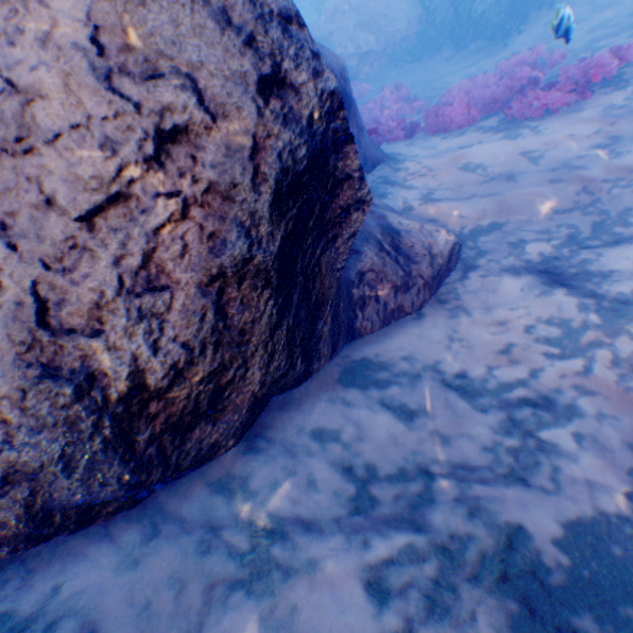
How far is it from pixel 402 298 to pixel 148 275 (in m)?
2.89

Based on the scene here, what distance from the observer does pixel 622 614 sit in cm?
265

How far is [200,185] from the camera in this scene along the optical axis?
7.25 ft

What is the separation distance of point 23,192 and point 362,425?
2583 mm

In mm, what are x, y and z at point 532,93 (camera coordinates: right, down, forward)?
(3806, -3951, 7830)

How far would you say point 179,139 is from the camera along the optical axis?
2167 millimetres

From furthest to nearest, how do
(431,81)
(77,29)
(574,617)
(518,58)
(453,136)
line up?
1. (431,81)
2. (518,58)
3. (453,136)
4. (574,617)
5. (77,29)

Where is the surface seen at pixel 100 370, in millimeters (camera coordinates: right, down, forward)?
(-1067, 257, 2307)

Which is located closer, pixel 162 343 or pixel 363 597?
pixel 162 343

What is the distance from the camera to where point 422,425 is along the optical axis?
3563 millimetres

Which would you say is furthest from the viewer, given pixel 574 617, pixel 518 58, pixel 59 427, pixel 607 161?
pixel 518 58

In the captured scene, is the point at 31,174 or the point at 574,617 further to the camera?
the point at 574,617

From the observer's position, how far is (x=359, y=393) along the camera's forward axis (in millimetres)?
3747

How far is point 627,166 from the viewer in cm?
594

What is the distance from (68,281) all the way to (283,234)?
1.13 meters

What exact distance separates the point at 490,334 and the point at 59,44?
403 centimetres

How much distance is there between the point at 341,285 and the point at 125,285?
1.94 metres

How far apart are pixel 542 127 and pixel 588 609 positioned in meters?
6.90

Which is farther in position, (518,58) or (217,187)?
(518,58)

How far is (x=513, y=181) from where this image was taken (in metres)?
6.42

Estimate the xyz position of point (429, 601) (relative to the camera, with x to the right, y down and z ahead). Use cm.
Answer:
(59, 148, 260)

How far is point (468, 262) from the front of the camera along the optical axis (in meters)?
5.36

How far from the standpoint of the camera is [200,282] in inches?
90.7
